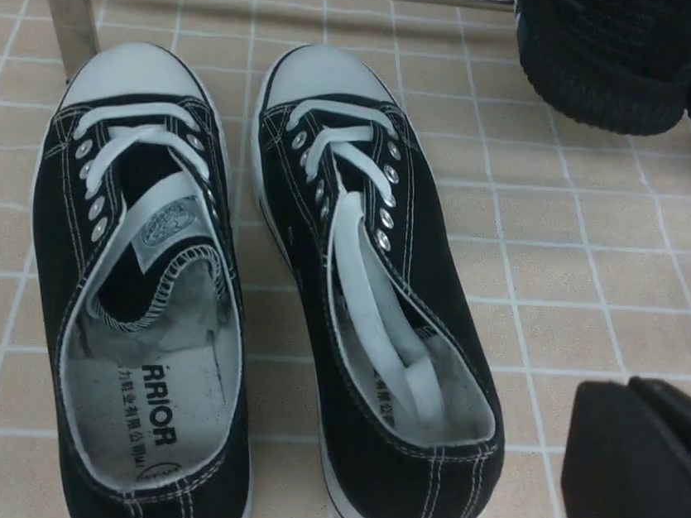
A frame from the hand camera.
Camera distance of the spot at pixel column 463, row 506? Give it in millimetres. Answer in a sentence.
The camera sees the spot at pixel column 463, row 506 at a depth of 253 mm.
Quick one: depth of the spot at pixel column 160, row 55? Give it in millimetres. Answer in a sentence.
Looking through the camera, the spot at pixel column 160, row 55 is about 374 mm away.
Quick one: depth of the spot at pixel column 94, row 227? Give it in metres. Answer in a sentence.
Seen from the camera, the spot at pixel column 94, row 227 lies at a depth of 0.275 m.
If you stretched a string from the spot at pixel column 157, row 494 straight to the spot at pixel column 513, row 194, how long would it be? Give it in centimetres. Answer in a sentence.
distance from the spot at pixel column 157, row 494 to the spot at pixel column 513, row 194 is roughly 27.4 cm
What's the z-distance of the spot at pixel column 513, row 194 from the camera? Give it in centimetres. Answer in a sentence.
The camera is separated from the spot at pixel column 513, row 194 by 42.0 cm.
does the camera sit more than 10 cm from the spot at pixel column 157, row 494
yes
